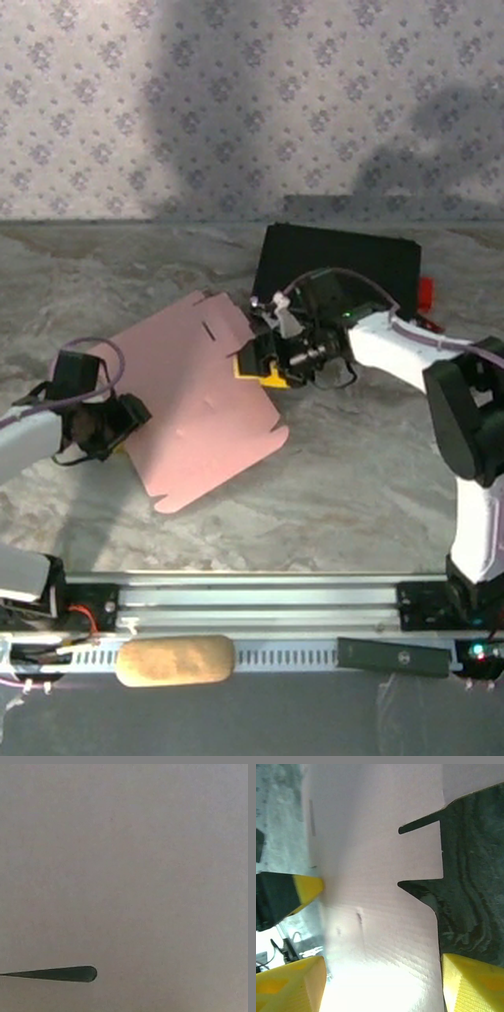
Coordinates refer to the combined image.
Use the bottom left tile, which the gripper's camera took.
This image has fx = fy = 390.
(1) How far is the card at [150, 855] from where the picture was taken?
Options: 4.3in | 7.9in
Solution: 4.3in
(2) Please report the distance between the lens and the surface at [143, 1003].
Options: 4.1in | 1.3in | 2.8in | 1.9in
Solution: 4.1in
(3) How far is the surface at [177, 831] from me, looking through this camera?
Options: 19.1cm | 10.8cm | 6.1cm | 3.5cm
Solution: 10.8cm
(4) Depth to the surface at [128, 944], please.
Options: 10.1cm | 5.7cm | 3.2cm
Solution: 10.1cm
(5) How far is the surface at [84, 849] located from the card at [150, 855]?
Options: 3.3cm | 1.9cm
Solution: 1.9cm
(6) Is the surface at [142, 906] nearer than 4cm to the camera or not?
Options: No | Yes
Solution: No
